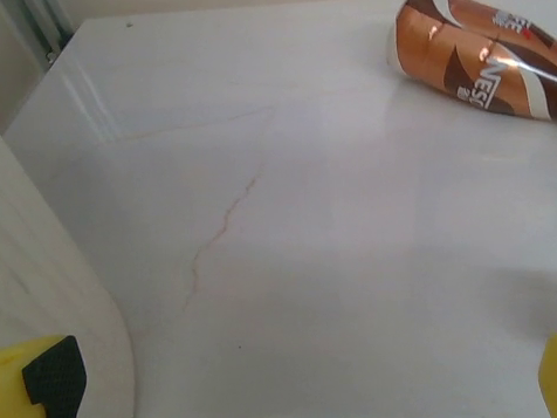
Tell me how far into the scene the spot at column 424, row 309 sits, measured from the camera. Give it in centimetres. 22.1
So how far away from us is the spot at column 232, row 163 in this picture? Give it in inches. 11.9
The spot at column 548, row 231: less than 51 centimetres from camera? Yes.
